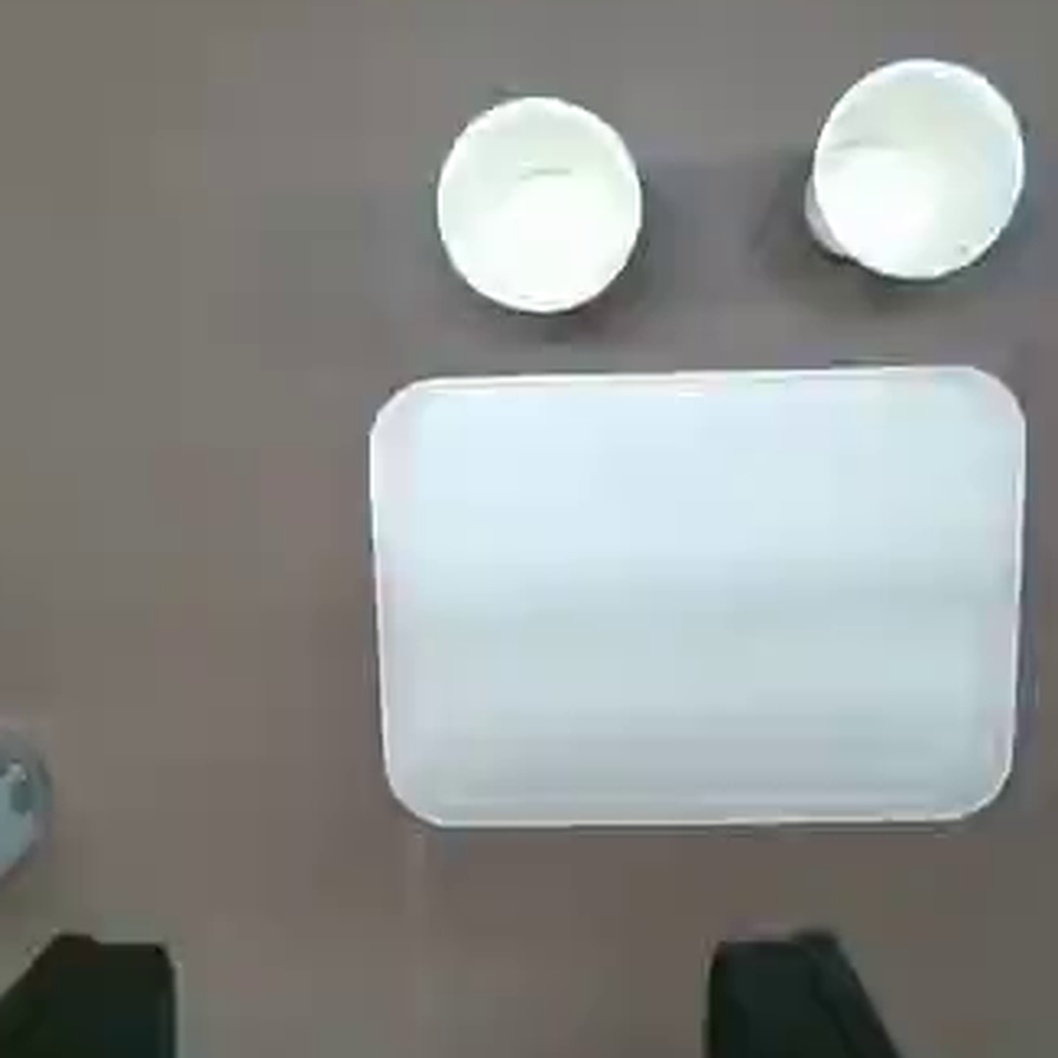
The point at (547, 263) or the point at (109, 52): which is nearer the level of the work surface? It's the point at (109, 52).
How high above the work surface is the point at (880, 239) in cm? It's 8 cm up.
